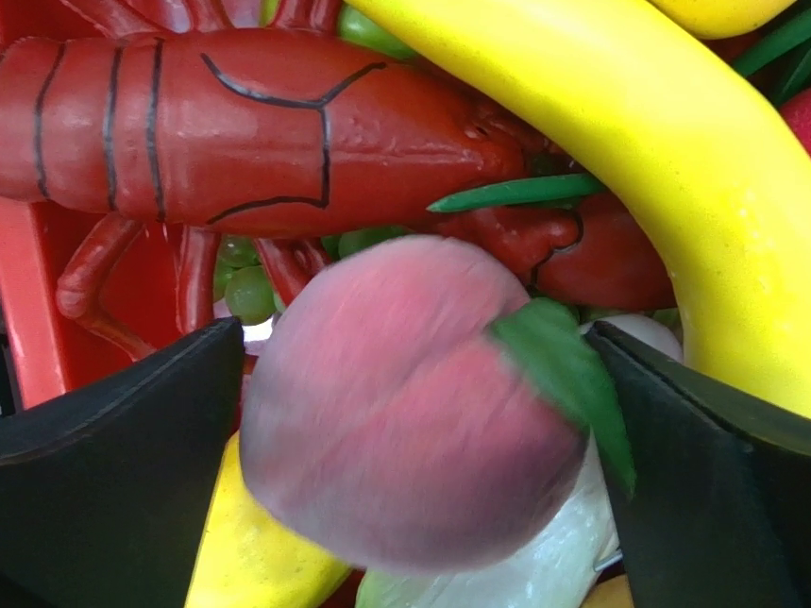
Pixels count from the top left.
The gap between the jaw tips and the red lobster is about 7.2 cm.
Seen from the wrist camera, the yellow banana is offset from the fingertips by 4.9 cm right.
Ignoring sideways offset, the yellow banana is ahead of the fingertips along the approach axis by 1.6 cm.
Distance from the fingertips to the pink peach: 3.6 cm.
